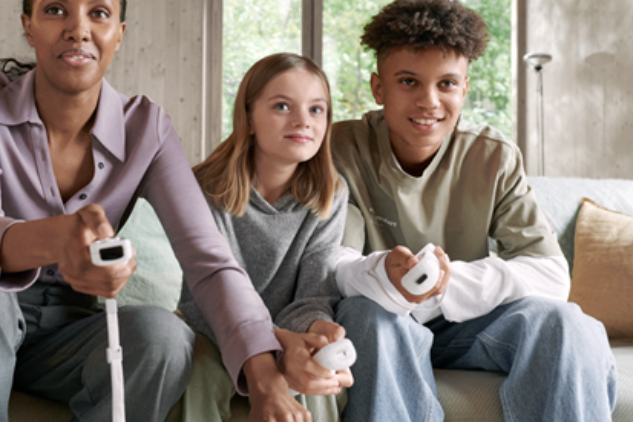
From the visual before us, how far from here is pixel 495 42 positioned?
4729 mm

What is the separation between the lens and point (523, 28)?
468 cm

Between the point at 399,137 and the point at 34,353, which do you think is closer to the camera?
the point at 34,353

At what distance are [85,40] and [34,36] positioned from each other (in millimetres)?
102

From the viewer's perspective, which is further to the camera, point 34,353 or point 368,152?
point 368,152

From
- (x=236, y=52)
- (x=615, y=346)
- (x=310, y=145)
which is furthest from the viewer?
(x=236, y=52)

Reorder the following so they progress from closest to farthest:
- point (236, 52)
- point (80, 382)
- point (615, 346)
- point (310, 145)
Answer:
point (80, 382) < point (310, 145) < point (615, 346) < point (236, 52)

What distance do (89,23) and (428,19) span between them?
0.67 meters

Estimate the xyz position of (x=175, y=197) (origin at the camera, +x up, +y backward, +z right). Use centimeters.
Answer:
(2, -119, -24)

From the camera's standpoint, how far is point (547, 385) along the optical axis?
1.17 meters

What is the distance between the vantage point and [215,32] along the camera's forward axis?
4422mm

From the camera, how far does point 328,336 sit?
1004mm

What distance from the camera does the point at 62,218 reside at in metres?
0.84

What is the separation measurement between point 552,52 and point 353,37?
118 cm

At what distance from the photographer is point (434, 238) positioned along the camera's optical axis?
146 cm

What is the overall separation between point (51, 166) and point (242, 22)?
350 cm

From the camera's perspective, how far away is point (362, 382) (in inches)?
45.0

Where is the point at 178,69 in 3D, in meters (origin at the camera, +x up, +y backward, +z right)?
(0.86, -4.31, -0.84)

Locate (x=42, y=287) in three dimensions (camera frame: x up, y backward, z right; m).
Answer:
(-0.13, -1.18, -0.46)

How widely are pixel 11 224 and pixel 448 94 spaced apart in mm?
888

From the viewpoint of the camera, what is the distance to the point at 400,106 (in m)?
1.45

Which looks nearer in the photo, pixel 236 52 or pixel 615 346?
pixel 615 346

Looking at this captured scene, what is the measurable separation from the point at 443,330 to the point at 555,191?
2.36 ft
